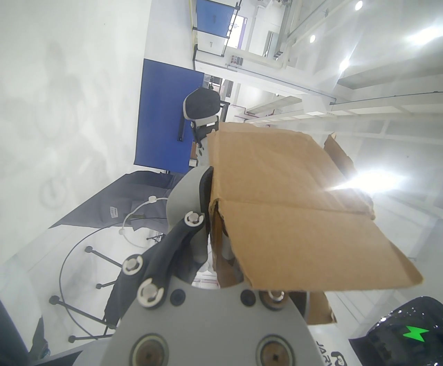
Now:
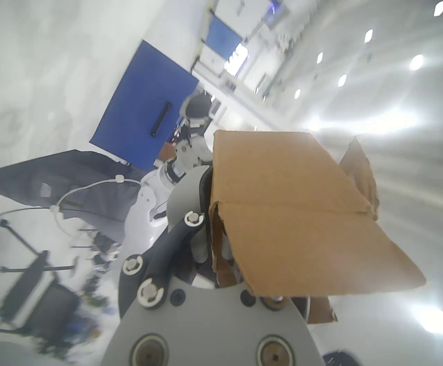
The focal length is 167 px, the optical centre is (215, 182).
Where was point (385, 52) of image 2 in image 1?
out of view
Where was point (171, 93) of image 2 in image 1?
[183, 95]
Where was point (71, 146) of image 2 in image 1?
[122, 171]
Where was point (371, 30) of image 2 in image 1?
out of view
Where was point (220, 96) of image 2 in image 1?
[230, 75]
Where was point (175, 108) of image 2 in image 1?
hidden
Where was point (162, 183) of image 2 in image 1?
hidden
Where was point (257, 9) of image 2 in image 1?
out of view
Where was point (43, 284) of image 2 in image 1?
hidden
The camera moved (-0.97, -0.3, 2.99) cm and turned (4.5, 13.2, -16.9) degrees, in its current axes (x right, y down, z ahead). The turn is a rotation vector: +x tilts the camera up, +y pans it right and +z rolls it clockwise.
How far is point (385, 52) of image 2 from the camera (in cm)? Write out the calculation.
In image 1: out of view, so can't triangulate
Estimated depth ≈ 322.5 cm
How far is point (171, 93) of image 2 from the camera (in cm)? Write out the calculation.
In image 1: (183, 95)
Lens distortion: small
With the camera's turn undone = (183, 95) rotated by (-4.5, -13.2, 16.9) degrees = (169, 96)
Shift in y = 96 − 93 = 3 px, too small to triangulate
Estimated depth ≈ 59.4 cm
